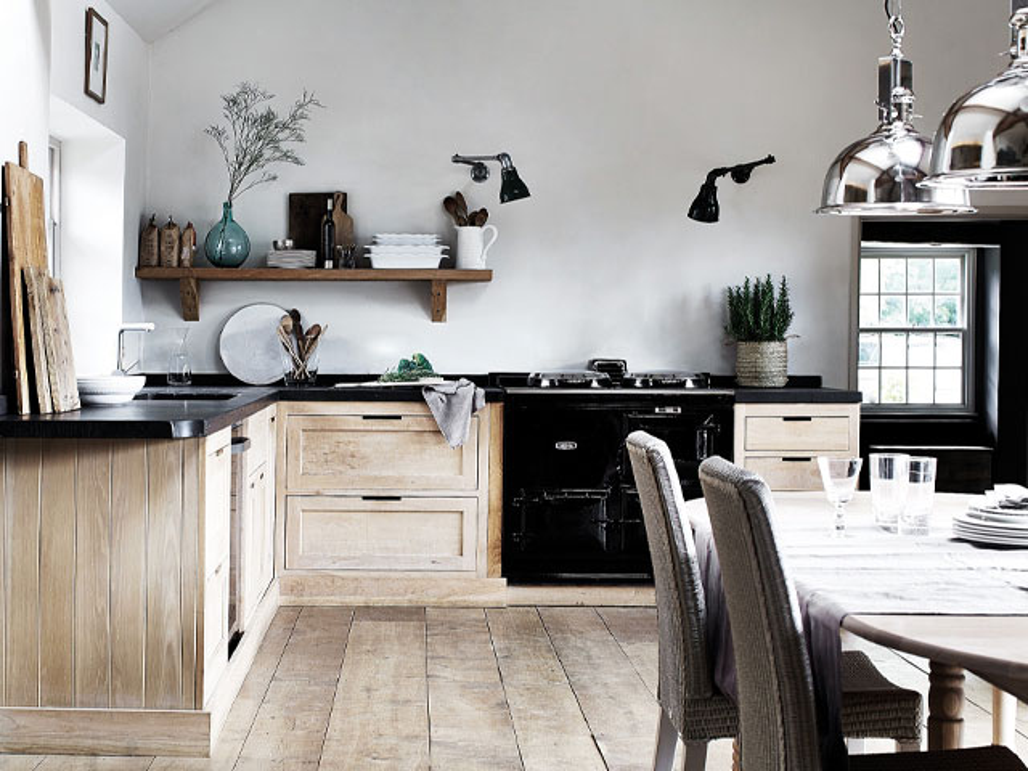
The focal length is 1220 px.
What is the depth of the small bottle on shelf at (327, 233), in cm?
539.5
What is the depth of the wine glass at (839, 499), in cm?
256.4
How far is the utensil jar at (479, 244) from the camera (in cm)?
541.4
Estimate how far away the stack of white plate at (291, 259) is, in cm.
533.2
